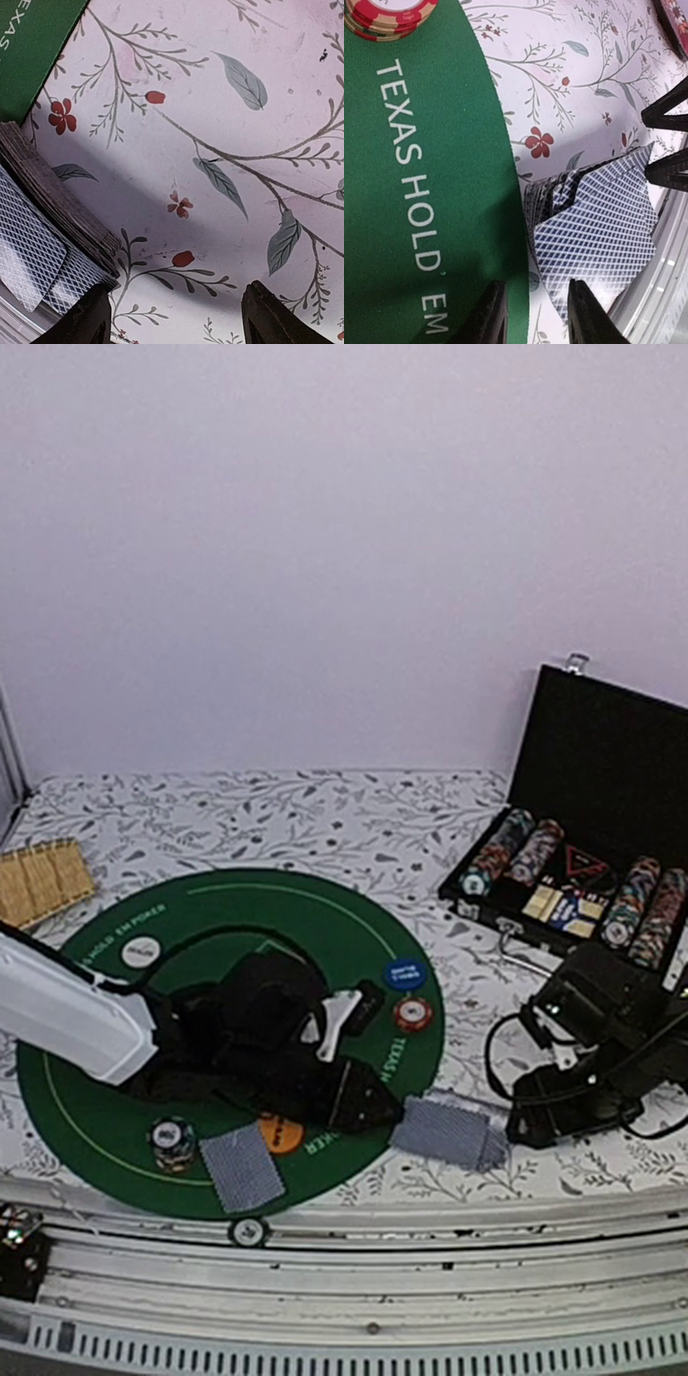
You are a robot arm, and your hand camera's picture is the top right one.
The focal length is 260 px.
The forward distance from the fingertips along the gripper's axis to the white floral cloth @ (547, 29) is 11 cm.
